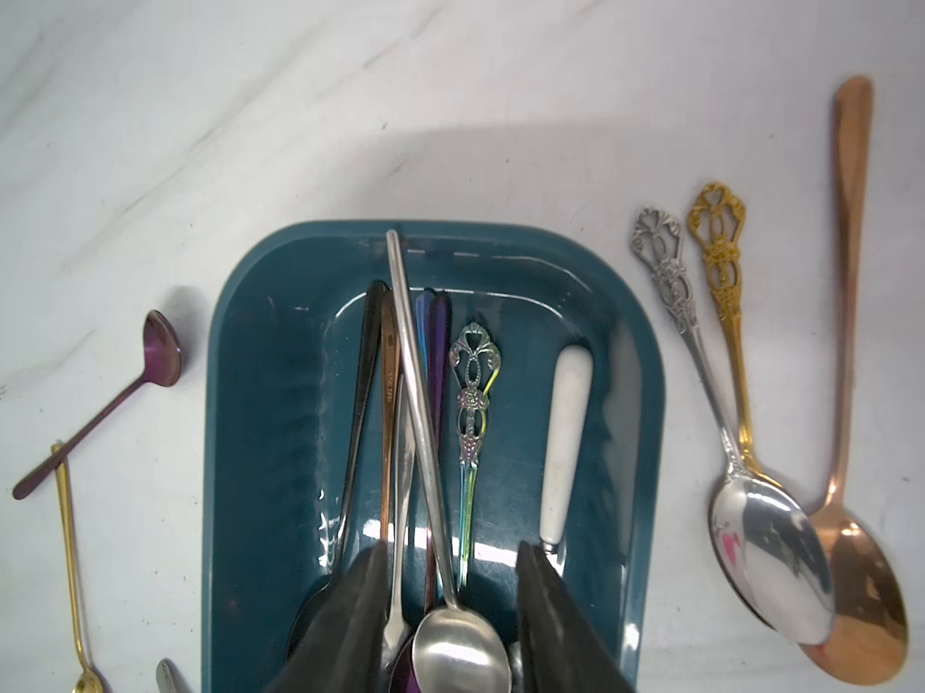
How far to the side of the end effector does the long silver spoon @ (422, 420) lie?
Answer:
left 13 mm
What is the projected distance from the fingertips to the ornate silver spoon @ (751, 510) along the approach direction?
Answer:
50 mm
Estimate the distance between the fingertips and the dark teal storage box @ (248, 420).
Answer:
117 mm
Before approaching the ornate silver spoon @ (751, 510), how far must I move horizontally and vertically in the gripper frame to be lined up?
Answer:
right 119 mm, then down 36 mm
